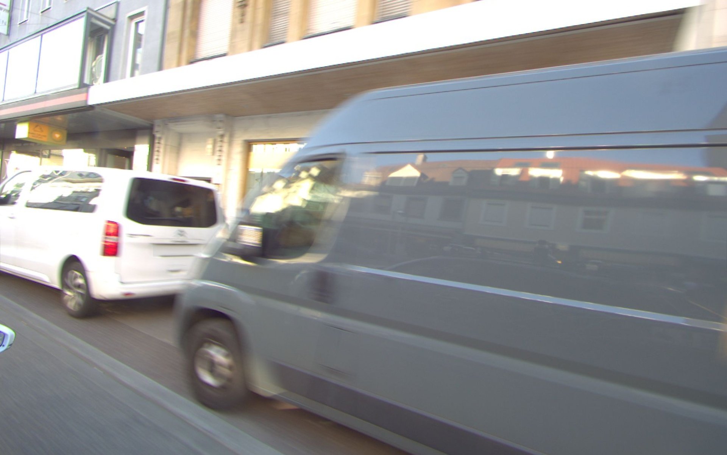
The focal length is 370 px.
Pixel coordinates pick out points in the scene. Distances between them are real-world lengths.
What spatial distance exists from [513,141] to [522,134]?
0.05m

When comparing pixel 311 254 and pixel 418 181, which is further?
pixel 311 254

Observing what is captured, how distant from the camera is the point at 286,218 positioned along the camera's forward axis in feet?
8.67

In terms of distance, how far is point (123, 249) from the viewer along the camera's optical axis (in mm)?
4599

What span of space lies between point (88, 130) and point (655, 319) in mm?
14867

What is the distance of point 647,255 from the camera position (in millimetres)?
1557

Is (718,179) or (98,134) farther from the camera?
(98,134)

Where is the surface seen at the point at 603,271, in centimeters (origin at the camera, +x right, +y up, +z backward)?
(103, -14, -161)

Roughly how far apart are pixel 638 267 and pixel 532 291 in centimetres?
43

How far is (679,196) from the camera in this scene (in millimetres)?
1522

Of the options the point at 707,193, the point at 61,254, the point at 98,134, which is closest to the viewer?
the point at 707,193

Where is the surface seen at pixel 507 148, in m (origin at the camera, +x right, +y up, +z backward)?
(0.71, 0.43, -1.87)

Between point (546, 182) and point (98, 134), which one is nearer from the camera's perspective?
point (546, 182)

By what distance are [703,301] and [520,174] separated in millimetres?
862

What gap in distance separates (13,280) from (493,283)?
8.02 m

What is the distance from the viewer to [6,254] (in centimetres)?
566

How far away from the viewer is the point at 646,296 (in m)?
1.55

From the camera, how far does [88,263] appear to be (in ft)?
14.8

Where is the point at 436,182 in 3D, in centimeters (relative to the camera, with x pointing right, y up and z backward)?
(39, 29, -203)

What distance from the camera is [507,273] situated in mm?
1812

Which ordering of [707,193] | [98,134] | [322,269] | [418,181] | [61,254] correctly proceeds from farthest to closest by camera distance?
1. [98,134]
2. [61,254]
3. [322,269]
4. [418,181]
5. [707,193]

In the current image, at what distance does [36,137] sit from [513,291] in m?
15.5

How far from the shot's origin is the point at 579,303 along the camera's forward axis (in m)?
1.65
